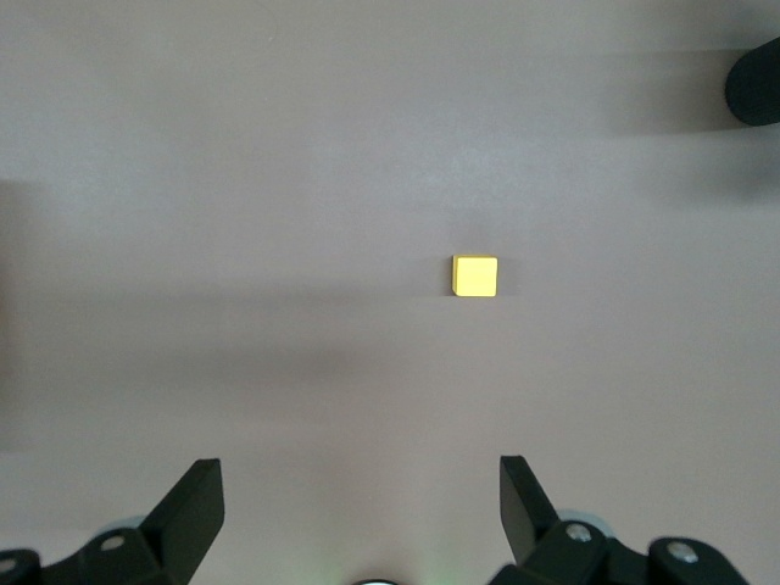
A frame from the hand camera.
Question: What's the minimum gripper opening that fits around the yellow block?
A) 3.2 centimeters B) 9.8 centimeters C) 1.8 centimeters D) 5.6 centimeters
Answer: D)

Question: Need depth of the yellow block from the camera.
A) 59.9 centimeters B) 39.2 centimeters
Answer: A)

